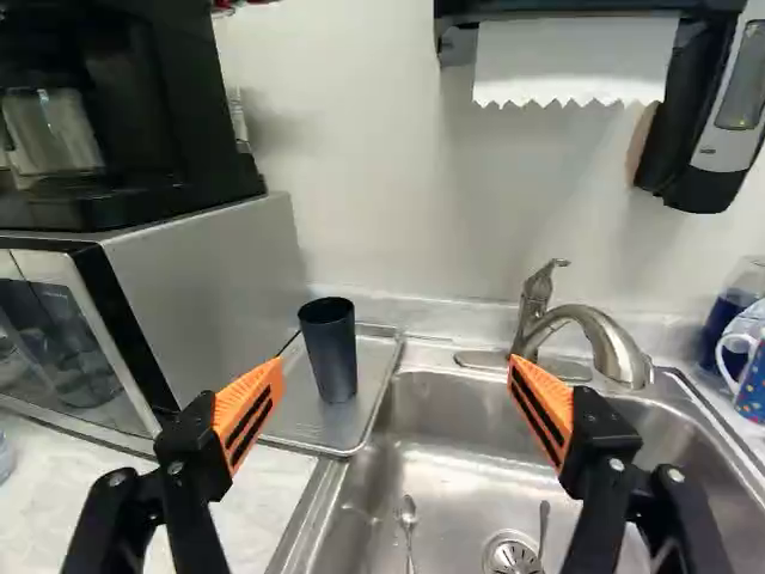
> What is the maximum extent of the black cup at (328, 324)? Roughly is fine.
about 18 cm
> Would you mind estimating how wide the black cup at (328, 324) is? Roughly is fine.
about 7 cm
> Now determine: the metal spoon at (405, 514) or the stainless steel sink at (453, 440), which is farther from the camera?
the stainless steel sink
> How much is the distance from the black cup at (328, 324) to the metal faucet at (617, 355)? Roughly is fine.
about 36 cm
